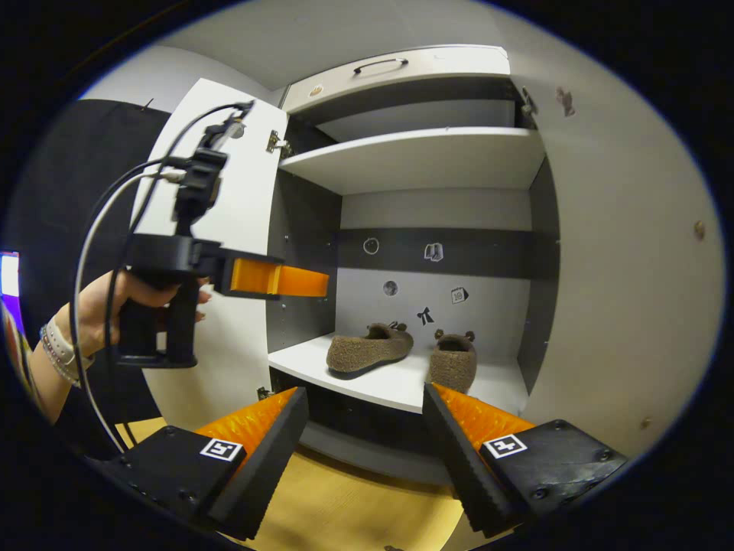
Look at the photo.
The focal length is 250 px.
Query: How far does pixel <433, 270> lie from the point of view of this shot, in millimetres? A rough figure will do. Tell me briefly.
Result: 562 mm, roughly.
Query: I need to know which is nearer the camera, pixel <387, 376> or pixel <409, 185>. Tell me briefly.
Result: Pixel <387, 376>, I think.
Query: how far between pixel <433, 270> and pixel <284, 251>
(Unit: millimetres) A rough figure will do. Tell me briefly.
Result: About 343 mm, straight-line.
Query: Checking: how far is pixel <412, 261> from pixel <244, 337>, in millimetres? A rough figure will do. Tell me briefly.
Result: Roughly 422 mm in a straight line.
